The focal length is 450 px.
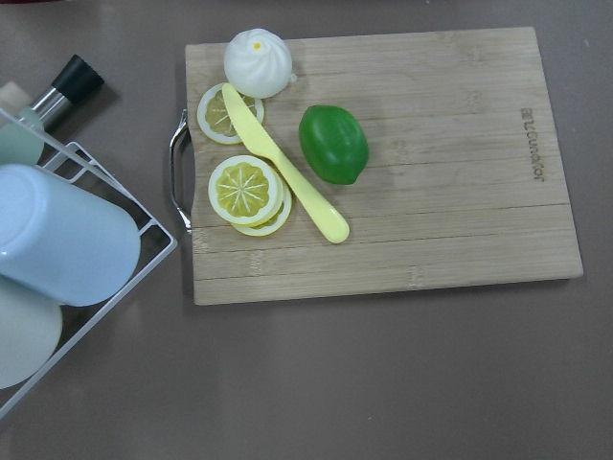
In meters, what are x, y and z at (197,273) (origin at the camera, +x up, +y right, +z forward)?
(-0.034, -0.091, 0.372)

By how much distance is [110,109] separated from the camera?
41.3 cm

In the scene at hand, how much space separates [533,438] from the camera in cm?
36.4

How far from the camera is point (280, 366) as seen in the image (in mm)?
372

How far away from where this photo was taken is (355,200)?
0.39 metres

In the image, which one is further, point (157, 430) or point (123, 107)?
point (123, 107)

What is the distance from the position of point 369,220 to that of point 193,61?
0.717ft

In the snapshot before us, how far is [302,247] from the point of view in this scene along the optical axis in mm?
378

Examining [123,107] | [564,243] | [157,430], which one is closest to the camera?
[157,430]

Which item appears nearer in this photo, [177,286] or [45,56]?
[177,286]

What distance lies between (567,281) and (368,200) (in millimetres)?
189

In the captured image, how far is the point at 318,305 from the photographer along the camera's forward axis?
38.2 cm

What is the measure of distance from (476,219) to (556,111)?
0.14m

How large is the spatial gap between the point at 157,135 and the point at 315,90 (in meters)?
0.15

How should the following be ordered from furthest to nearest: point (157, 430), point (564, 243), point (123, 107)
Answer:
point (123, 107), point (564, 243), point (157, 430)

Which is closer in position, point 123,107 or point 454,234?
point 454,234

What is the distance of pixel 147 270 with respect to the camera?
381mm

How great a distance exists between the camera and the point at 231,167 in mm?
373

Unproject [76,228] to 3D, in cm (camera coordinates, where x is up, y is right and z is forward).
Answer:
(0.2, -13.1, 25.3)

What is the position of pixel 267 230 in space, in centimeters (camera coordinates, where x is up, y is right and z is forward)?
(0.2, -3.3, 37.2)

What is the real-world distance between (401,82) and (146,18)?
0.837ft

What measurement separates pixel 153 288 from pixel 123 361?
0.210ft

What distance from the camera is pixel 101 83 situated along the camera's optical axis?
0.41 meters
